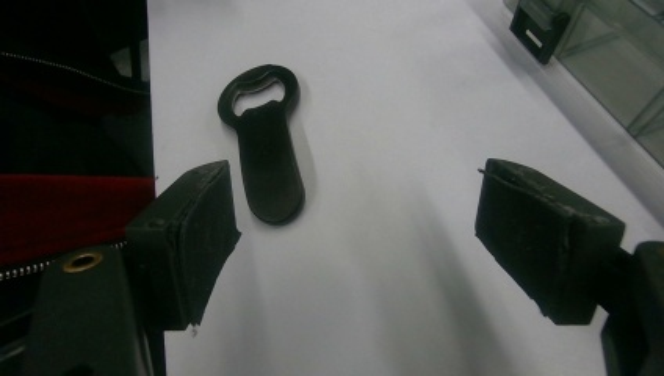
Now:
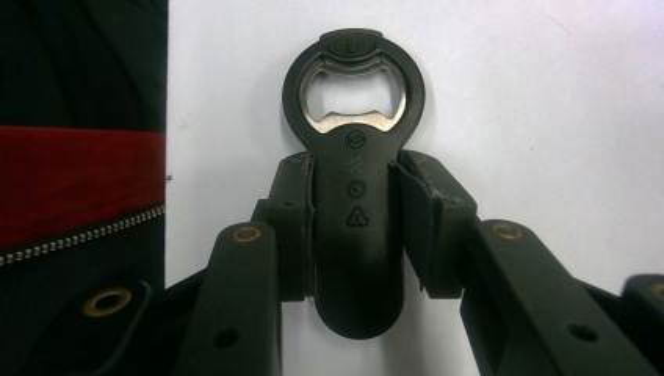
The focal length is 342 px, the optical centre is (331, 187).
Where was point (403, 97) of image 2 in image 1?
[287, 89]
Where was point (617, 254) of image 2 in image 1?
[439, 129]
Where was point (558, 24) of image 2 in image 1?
[373, 29]
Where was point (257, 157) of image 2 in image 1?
[210, 149]
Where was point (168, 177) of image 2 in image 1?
[156, 177]
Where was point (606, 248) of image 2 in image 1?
[431, 128]
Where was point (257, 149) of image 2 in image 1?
[209, 145]
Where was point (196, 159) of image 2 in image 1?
[173, 162]
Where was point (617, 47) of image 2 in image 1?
[409, 30]
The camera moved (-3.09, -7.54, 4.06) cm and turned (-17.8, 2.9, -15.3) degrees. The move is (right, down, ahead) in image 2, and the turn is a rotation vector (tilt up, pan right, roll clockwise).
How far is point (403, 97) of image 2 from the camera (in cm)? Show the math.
In image 1: (287, 89)
Lens distortion: small
With the camera's turn undone = (287, 89) rotated by (17.8, -2.9, 15.3) degrees = (309, -55)
Parallax in y = -55 − 97 = -152 px
Pixels from centre = -55 − 187 = -242 px
Depth = (focal length × move down − pixels from centre × move ahead) / parallax = (342 × (-7.54) − (-242) × 4.06) / (-152) = (-2578.68 − (-982.52)) / (-152) = -1596.16 / (-152) = 10.5 cm
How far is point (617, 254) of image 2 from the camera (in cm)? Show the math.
In image 1: (439, 129)
Lens distortion: small
With the camera's turn undone = (439, 129) rotated by (17.8, -2.9, 15.3) degrees = (457, 45)
Parallax in y = 45 − 254 = -209 px
Pixels from centre = 45 − 187 = -142 px
Depth = (focal length × move down − pixels from centre × move ahead) / parallax = (342 × (-7.54) − (-142) × 4.06) / (-209) = (-2578.68 − (-576.52)) / (-209) = -2002.16 / (-209) = 9.6 cm
